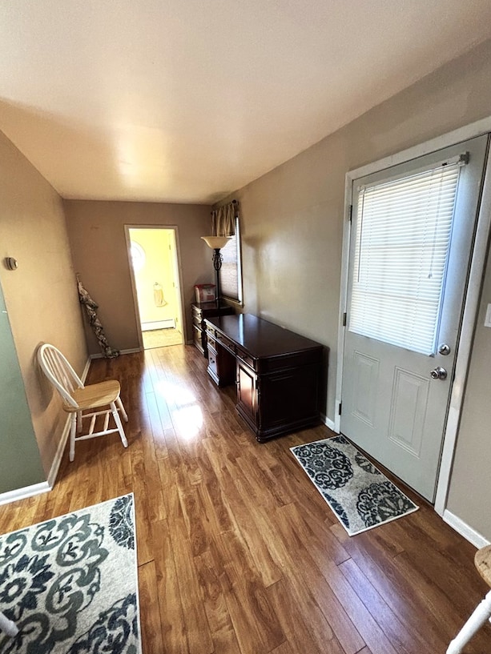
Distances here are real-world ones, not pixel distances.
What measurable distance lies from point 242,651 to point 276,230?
2913 millimetres

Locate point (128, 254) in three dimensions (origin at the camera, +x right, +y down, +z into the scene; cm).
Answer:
(-192, -118, 444)

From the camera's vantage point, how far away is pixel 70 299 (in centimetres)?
353

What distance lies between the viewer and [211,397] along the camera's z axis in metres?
3.13

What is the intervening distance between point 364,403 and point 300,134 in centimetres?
208

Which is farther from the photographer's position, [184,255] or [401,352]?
[184,255]

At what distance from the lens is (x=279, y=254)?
289cm

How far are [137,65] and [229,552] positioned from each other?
8.10 ft

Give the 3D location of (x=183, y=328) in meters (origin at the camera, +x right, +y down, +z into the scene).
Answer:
(-1.15, 0.03, 5.08)

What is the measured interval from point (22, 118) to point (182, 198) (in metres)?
2.68

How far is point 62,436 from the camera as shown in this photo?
2.33 metres

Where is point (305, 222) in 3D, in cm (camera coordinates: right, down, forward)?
(53, -93, 242)

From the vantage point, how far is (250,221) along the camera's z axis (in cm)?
344

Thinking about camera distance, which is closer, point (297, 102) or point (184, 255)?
point (297, 102)

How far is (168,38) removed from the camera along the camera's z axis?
3.65ft

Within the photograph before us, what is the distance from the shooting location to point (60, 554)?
4.84 ft

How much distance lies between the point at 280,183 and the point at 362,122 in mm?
1037

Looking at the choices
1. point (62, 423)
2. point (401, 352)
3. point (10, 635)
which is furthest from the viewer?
point (62, 423)

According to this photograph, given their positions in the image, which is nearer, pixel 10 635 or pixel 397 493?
pixel 10 635

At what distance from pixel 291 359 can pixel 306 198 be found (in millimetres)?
1404

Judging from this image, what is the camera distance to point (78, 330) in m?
3.83

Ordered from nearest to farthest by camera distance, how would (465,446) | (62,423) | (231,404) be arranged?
(465,446) < (62,423) < (231,404)

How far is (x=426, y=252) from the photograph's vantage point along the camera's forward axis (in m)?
1.52
